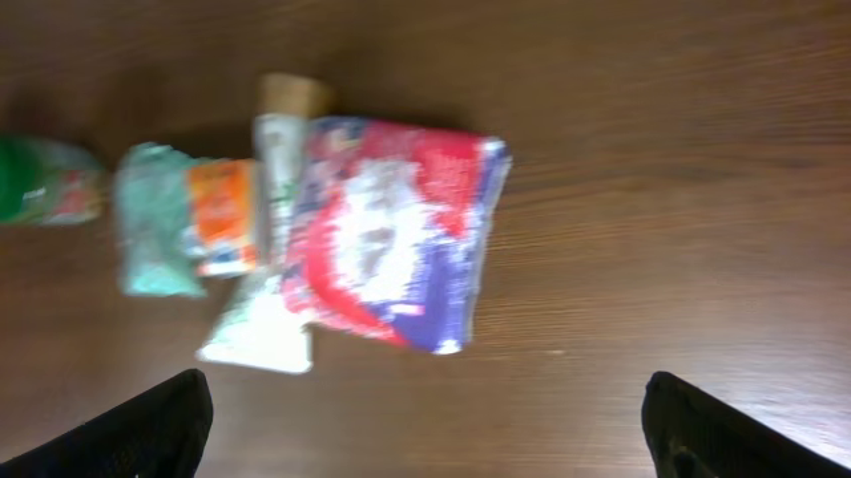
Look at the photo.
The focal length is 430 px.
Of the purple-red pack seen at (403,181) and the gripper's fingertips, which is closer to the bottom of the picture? the gripper's fingertips
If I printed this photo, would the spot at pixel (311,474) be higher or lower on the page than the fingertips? lower
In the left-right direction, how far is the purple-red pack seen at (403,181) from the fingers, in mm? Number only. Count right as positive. -12
